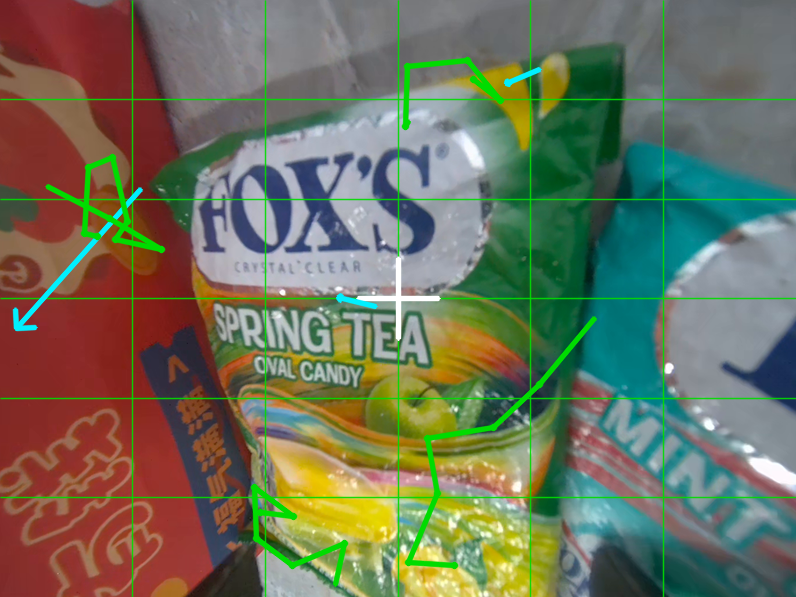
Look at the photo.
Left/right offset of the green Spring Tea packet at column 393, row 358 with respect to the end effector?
left 0.007 m

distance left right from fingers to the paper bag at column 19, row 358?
left 0.098 m

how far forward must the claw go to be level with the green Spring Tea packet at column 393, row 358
0.020 m

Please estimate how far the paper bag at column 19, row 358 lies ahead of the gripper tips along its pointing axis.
0.023 m

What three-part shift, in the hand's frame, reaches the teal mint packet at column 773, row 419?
right 0.053 m; up 0.052 m; back 0.014 m

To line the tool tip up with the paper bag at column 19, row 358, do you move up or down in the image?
up

